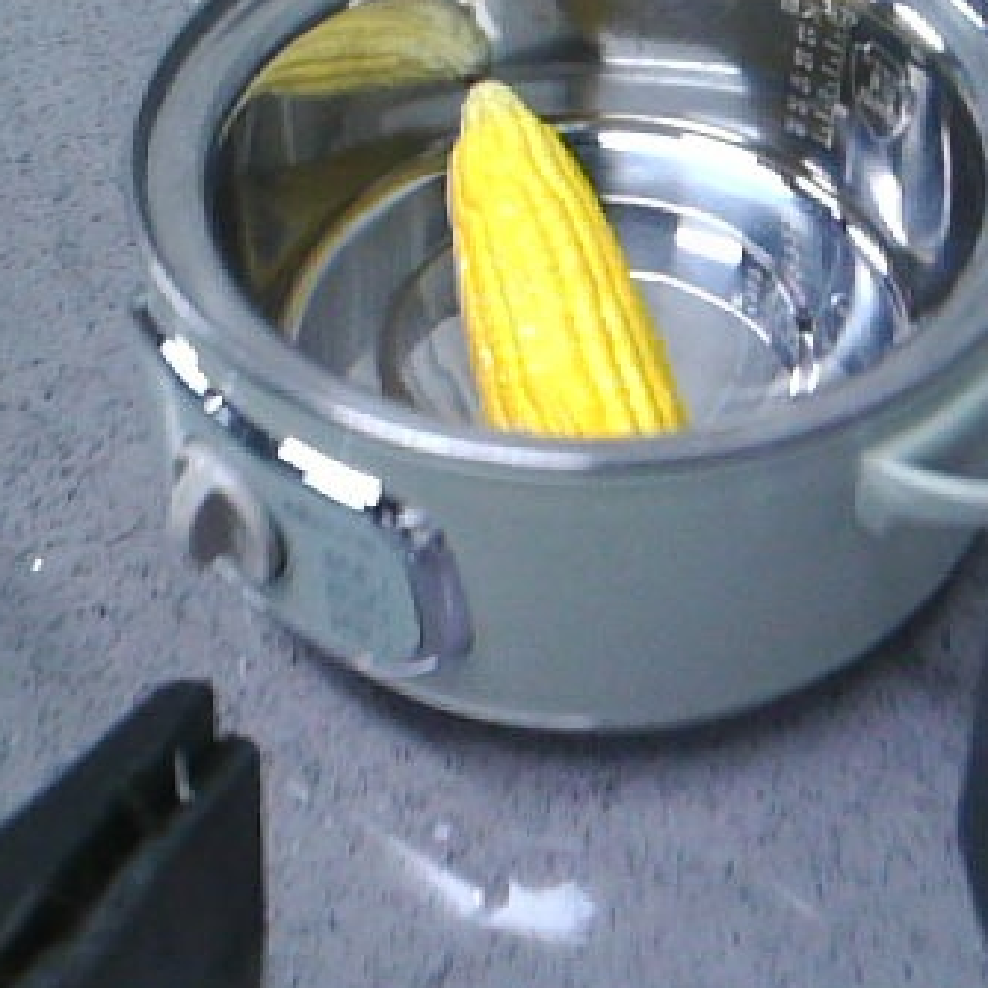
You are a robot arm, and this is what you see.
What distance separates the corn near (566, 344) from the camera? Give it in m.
Approximately 0.375 m.

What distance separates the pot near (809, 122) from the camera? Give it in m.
Approximately 0.461 m.

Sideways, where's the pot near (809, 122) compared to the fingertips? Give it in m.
Right by 0.069 m.

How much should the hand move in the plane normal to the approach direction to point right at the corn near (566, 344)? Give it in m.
Left by 0.007 m, down by 0.053 m.

